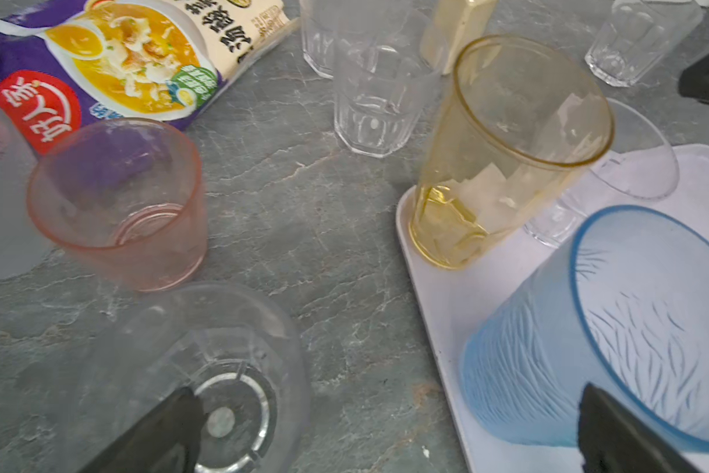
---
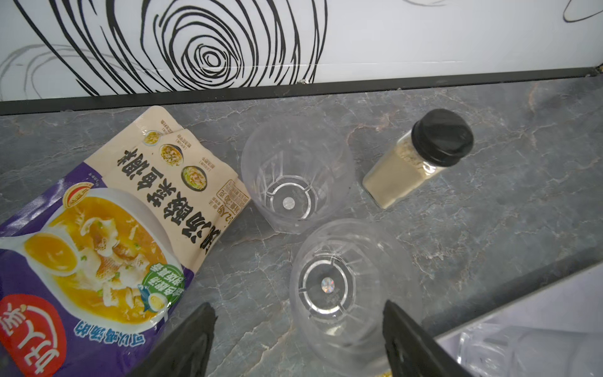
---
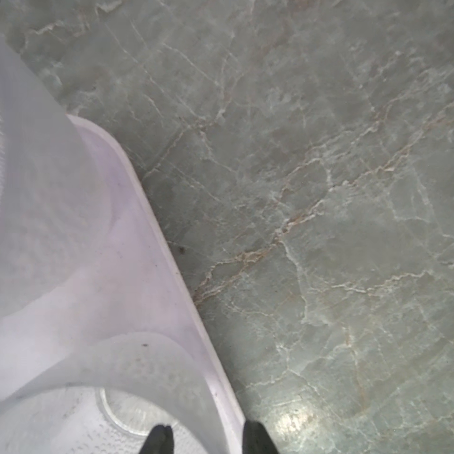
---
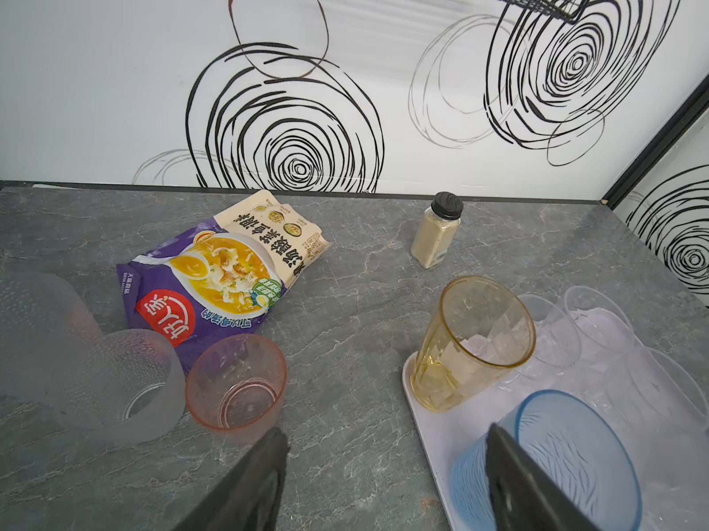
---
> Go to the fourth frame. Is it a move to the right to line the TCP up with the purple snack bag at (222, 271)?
No
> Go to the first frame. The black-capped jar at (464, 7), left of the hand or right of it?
right
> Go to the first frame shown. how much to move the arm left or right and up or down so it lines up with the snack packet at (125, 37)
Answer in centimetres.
left: 20.9 and up: 4.3
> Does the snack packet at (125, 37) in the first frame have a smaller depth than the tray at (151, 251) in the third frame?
No
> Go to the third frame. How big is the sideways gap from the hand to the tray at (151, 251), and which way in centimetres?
left: 2.4
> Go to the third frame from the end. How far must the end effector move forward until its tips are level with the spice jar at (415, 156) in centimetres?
10.3
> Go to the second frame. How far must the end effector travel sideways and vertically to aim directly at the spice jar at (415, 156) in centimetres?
right: 9.6 and up: 3.4
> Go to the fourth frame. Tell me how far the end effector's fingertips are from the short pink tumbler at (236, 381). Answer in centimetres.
26.7
